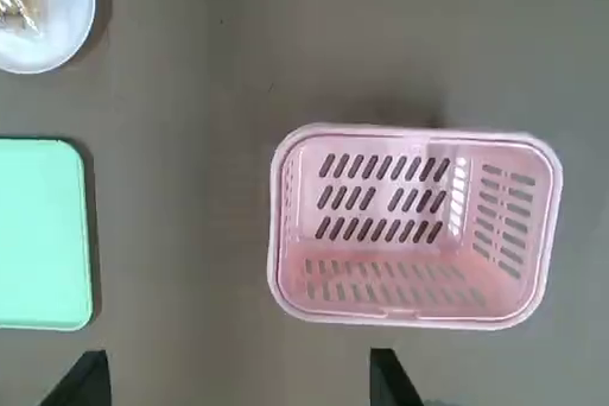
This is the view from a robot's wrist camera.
<question>On a centred gripper, which side is a bumper pad against the pink basket near (405, 228) least needed, left or right?</question>
<answer>left</answer>
<question>In photo terms, if a rope tied to the pink basket near (405, 228) is pulled leftwards, does the pink basket near (405, 228) move toward the centre or away from the centre?</question>
<answer>toward the centre</answer>
